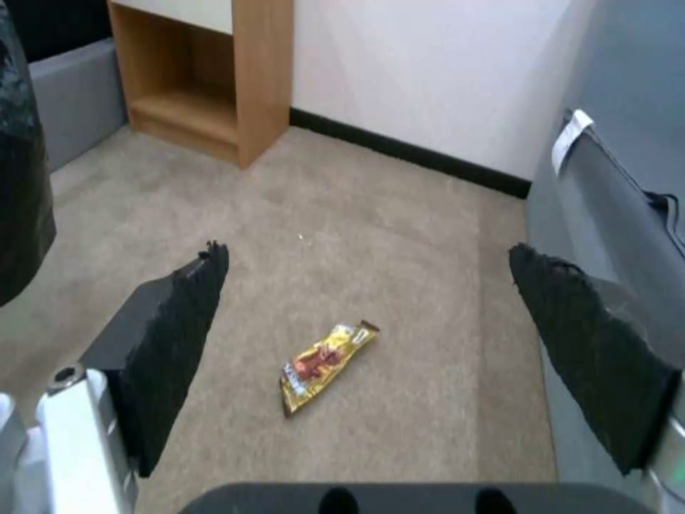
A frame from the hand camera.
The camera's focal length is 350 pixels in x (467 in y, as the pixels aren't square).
From this photo, how wide is the gold-brown snack wrapper at (325, 364) (cm)?
6.5 cm.
Guess the length of the gold-brown snack wrapper at (325, 364). (in cm)
19.2 cm.
